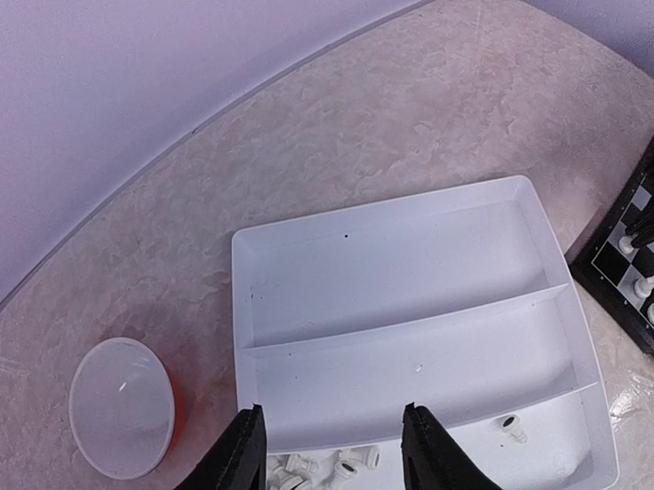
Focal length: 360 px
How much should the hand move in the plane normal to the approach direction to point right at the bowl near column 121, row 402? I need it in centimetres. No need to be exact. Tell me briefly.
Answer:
Move 19 centimetres to the left and 16 centimetres down.
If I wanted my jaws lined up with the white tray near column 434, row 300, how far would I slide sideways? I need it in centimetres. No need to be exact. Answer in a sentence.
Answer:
The arm's lateral step to align the jaws with the white tray near column 434, row 300 is 9 centimetres to the right.
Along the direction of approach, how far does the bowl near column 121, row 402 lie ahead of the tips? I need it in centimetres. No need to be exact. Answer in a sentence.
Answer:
Measured along the approach axis, the fingertips are short of the bowl near column 121, row 402 by 12 centimetres.
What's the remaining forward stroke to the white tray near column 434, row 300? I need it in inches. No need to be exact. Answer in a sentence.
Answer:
The approach-axis offset between the TCP and the white tray near column 434, row 300 is 7 inches.
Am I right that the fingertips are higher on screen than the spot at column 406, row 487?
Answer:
Yes.
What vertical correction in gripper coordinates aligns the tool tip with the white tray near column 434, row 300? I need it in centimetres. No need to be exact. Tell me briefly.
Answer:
You'd move 8 centimetres down.
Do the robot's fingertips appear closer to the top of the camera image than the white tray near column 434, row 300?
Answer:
No.
